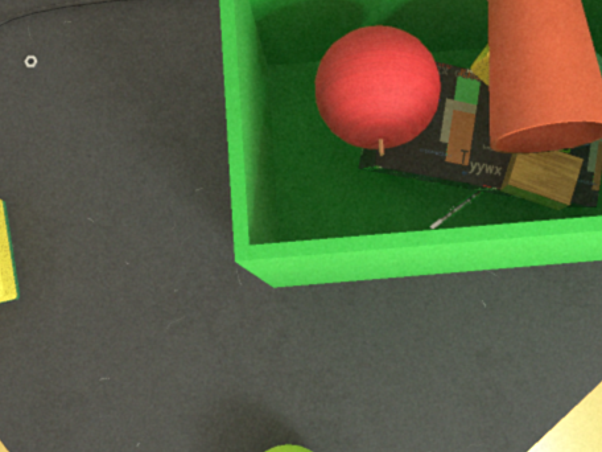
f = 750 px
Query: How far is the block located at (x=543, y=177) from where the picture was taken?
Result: 20.7 inches
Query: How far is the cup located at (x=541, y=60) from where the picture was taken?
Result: 16.8 inches
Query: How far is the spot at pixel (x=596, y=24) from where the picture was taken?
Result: 23.8 inches
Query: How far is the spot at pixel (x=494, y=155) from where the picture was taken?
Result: 21.7 inches
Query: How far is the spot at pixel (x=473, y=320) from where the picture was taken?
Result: 24.1 inches
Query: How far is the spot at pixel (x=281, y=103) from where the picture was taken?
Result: 25.4 inches
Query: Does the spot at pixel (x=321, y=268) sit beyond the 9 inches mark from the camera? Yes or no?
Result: yes
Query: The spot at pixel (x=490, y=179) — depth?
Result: 21.7 inches
